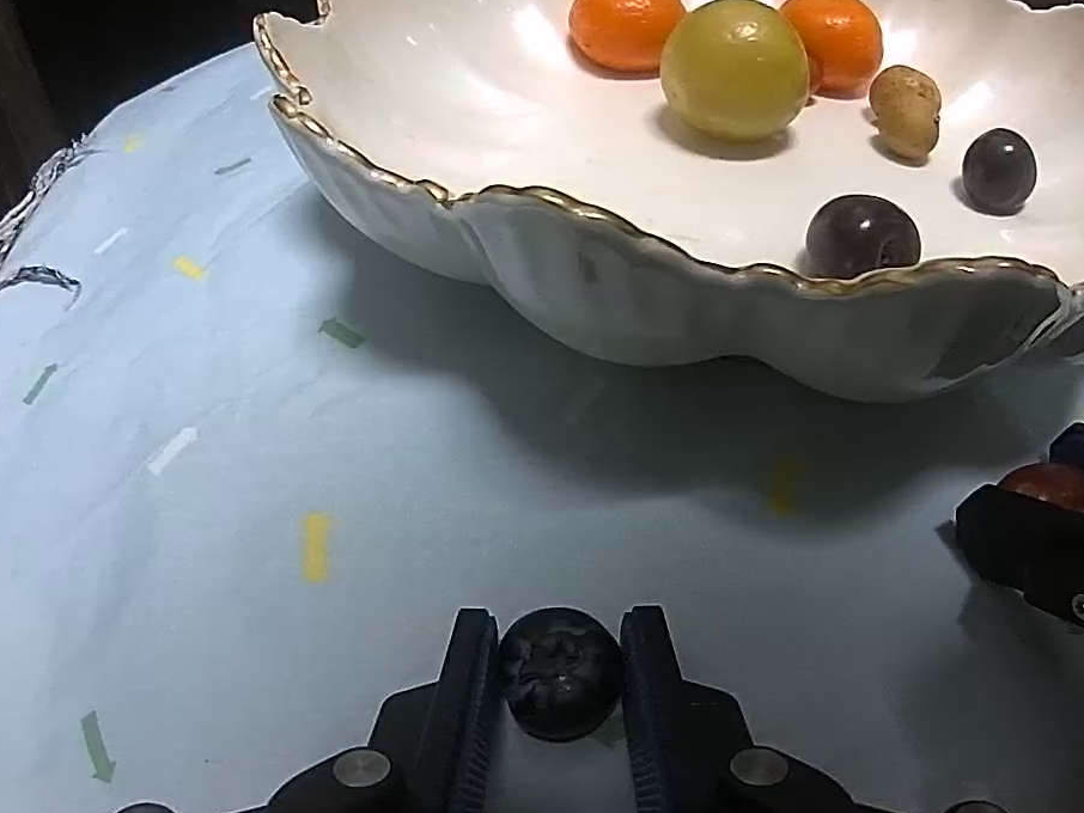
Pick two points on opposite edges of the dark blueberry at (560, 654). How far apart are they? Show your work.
Real size ≈ 2.2 cm
Opposite edges: (560, 607), (560, 741)
Size in pixels = 741 - 607 = 134 px
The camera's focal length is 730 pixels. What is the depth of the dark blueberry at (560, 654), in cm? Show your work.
Depth = focal length * real size / size in pixels = 730 * 2.2 / 134 = 12.0 cm
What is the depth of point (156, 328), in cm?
18.5
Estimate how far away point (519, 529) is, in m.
0.143
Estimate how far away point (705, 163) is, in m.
0.214
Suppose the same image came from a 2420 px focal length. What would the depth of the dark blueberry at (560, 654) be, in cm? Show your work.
Depth = focal length * real size / size in pixels = 2420 * 2.2 / 134 = 39.7 cm
